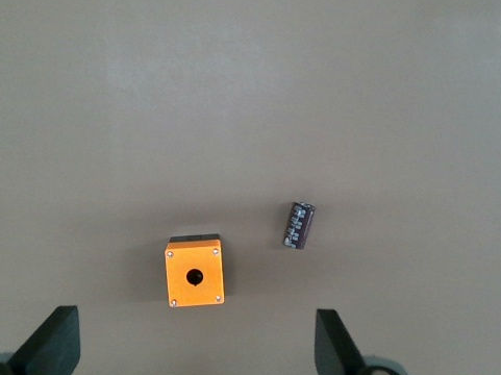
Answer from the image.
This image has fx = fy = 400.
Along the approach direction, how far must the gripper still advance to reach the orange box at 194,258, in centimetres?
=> 34.5 cm
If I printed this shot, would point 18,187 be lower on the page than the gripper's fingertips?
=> no
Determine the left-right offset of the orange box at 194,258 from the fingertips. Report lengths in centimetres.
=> 2.9 cm left
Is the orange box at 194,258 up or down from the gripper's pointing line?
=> down
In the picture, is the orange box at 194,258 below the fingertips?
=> no
